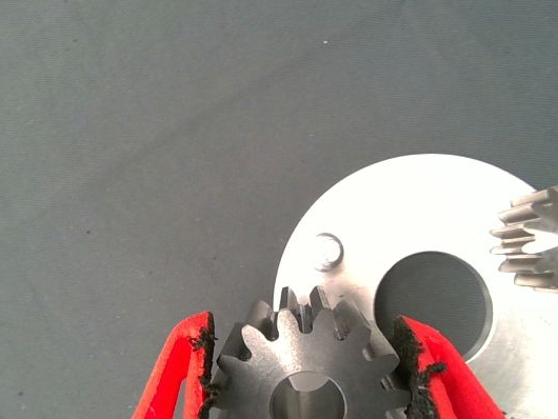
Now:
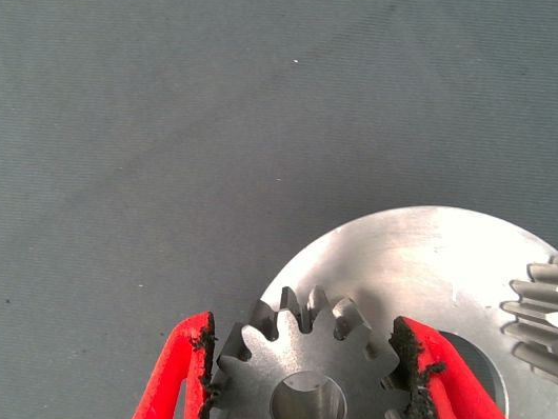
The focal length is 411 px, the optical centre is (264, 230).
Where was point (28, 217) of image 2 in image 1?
[107, 165]
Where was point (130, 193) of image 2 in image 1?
[190, 146]
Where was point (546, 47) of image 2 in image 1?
[526, 32]
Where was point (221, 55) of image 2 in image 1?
[265, 37]
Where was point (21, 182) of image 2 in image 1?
[102, 137]
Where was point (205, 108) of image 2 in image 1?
[252, 79]
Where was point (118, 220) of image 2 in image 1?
[181, 167]
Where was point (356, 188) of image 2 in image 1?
[373, 143]
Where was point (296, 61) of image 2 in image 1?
[325, 42]
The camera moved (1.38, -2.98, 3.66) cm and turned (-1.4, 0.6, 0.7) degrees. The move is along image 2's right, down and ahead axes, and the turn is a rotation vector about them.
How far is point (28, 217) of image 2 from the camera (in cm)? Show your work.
Match in image 1: (107, 165)
Lens distortion: small
With the camera's turn undone = (107, 165) rotated by (1.4, -0.6, -0.7) degrees = (101, 156)
Parallax in x = 101 - 28 = 73 px
Pixels from centre = 101 - 264 = -163 px
Depth = (focal length × move right - pixels from centre × move ahead) / parallax = (411 × 1.38 - (-163) × 3.66) / 73 = (567.18 - (-596.58)) / 73 = 1163.76 / 73 = 15.9 cm
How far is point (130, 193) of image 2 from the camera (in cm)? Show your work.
Match in image 1: (190, 146)
Lens distortion: small
With the camera's turn undone = (190, 146) rotated by (1.4, -0.6, -0.7) degrees = (184, 136)
Parallax in y = 136 - 193 = -57 px
Pixels from centre = 136 - 230 = -94 px
Depth = (focal length × move down - pixels from centre × move ahead) / parallax = (411 × (-2.98) - (-94) × 3.66) / (-57) = (-1224.78 - (-344.04)) / (-57) = -880.74 / (-57) = 15.5 cm
